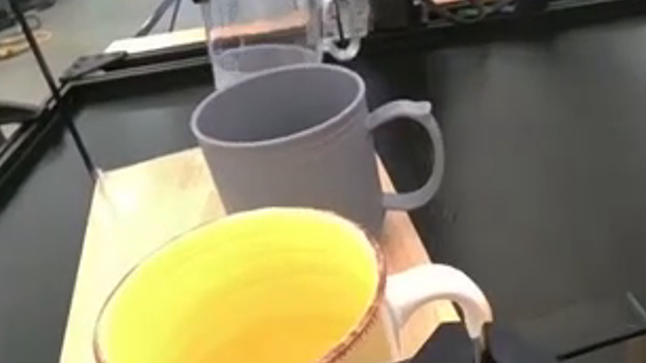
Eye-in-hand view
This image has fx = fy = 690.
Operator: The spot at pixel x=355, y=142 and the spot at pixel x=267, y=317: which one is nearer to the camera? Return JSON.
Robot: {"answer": "spot at pixel x=267, y=317"}
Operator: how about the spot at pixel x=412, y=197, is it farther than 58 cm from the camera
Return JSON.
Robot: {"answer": false}
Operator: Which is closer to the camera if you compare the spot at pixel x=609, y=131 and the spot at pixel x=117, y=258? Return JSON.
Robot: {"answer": "spot at pixel x=117, y=258"}
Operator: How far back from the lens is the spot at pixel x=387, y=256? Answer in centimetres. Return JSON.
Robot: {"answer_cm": 36.9}
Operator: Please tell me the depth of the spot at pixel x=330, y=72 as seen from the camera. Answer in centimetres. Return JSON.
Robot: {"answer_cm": 36.1}
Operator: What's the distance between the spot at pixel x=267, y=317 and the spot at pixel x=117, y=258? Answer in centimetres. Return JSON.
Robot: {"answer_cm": 20.9}
